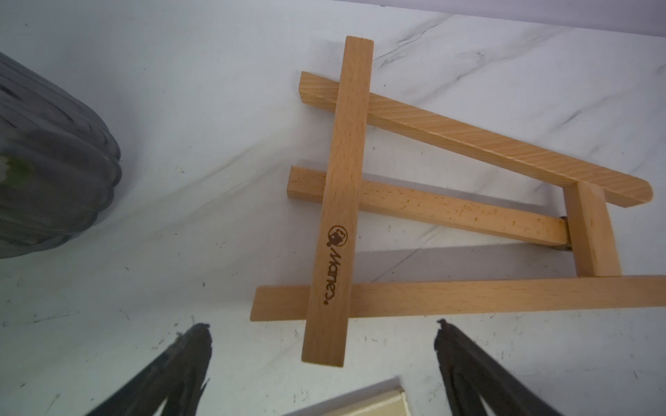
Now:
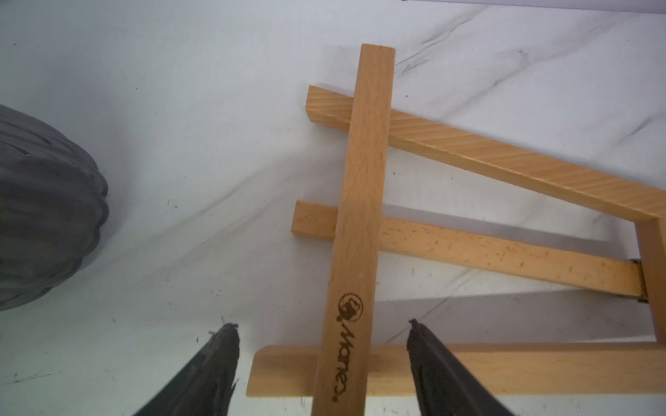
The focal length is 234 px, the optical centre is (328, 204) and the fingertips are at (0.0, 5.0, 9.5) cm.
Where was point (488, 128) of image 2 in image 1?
[452, 113]
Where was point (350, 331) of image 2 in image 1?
[337, 253]
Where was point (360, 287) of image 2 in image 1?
[345, 222]
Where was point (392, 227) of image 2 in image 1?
[372, 188]
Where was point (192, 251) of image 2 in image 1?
[198, 210]
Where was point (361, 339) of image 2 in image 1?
[346, 260]
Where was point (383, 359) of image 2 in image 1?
[364, 288]
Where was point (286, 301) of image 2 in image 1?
[282, 251]
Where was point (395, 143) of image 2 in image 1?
[374, 121]
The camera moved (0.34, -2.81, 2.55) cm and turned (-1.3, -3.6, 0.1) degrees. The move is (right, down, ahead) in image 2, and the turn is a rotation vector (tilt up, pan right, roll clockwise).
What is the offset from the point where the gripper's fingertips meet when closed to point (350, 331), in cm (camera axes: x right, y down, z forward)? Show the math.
In image 1: (337, 253)
Lens distortion: small
Without the rotation = (337, 253) rotated by (1.3, 3.6, -0.1) degrees = (352, 248)
Parallax in y = 248 - 331 = -83 px
Pixels from centre = 248 - 204 = 44 px
Depth = (focal length * move down - pixels from centre * move ahead) / parallax = (234 * (-2.81) - 44 * 2.55) / (-83) = (-657.54 - 112.2) / (-83) = -769.74 / (-83) = 9.3 cm
Right of the camera ~ 0.9 cm
Down from the camera ~ 4.7 cm
Offset = (right, down, depth) - fingertips = (0.9, 4.7, 9.3) - (0.0, 5.0, 9.5) = (0.9, -0.3, -0.2) cm
Between the fingers? yes
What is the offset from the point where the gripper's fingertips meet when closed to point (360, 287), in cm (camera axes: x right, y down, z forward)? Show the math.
In image 1: (345, 222)
Lens distortion: small
Without the rotation = (345, 222) rotated by (1.3, 3.6, -0.1) degrees = (360, 217)
Parallax in y = 217 - 287 = -70 px
Pixels from centre = 217 - 204 = 13 px
Depth = (focal length * move down - pixels from centre * move ahead) / parallax = (234 * (-2.81) - 13 * 2.55) / (-70) = (-657.54 - 33.15) / (-70) = -690.69 / (-70) = 9.9 cm
Right of the camera ~ 1.4 cm
Down from the camera ~ 3.2 cm
Offset = (right, down, depth) - fingertips = (1.4, 3.2, 9.9) - (0.0, 5.0, 9.5) = (1.4, -1.8, 0.4) cm
Between the fingers? maybe
